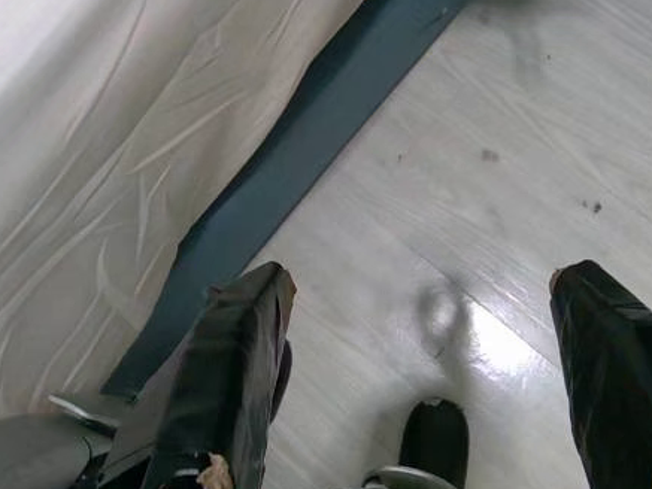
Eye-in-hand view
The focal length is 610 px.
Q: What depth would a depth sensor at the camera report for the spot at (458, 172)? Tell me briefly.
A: Close to 67.0 cm.
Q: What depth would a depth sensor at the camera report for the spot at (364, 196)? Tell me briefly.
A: Close to 69.1 cm.
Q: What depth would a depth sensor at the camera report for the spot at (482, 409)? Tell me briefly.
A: Close to 63.4 cm.
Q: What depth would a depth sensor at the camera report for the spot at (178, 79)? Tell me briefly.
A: Close to 34.3 cm.
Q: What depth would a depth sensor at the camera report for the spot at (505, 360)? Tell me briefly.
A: Close to 63.6 cm.
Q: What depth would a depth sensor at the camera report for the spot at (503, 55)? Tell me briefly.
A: Close to 67.4 cm.
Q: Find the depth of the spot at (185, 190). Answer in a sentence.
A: Its depth is about 41.3 cm.
